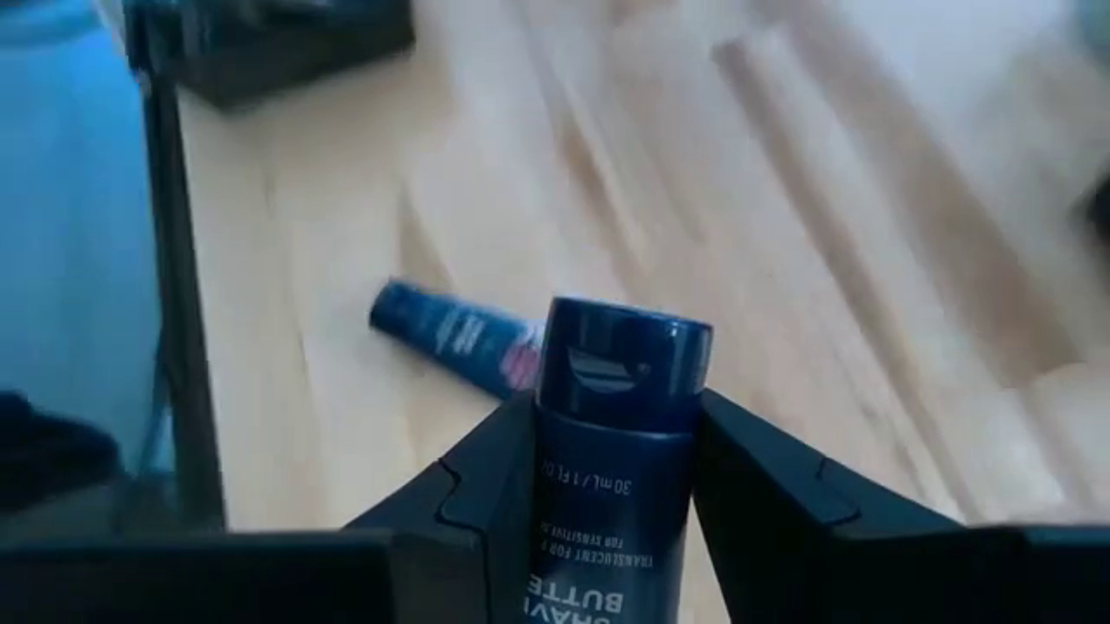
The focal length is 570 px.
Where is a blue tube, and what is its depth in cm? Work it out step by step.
Location: (479, 340)
Opposite edges: (445, 366), (466, 302)
Apparent size = sqrt((466 - 445)^2 + (366 - 302)^2) = 67 px
Actual size ≈ 3.2 cm
Distance = focal length * actual size / apparent size = 570 * 3.2 / 67 = 27.2 cm
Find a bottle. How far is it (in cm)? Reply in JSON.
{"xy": [626, 354], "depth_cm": 8.6}
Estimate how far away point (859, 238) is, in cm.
28.3
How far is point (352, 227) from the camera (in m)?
0.306
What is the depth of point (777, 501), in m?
0.067
